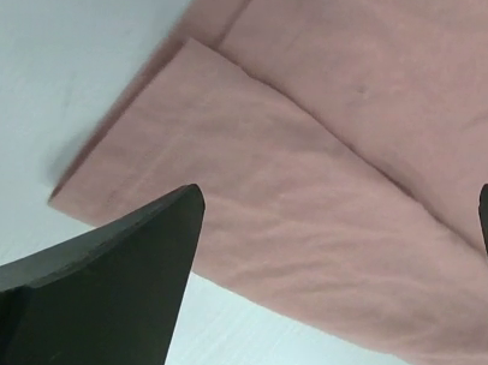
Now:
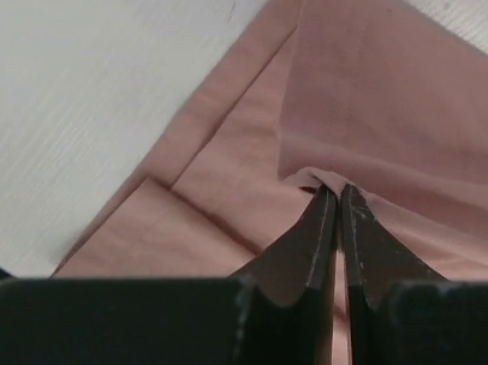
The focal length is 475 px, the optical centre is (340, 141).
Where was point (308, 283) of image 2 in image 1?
on the gripper
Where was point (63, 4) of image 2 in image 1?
out of view
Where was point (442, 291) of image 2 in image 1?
on the gripper
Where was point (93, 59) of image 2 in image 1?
out of view
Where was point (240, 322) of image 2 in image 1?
on the gripper
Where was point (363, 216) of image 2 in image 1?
on the gripper
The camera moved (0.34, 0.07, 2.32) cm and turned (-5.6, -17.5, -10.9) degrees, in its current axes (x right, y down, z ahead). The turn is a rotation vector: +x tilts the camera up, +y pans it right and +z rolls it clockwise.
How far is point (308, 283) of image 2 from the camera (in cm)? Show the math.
Match in image 1: it moves with the camera, so can't triangulate
Estimated depth ≈ 7.5 cm
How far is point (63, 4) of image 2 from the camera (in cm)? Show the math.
Match in image 1: out of view, so can't triangulate
Estimated depth ≈ 20.5 cm
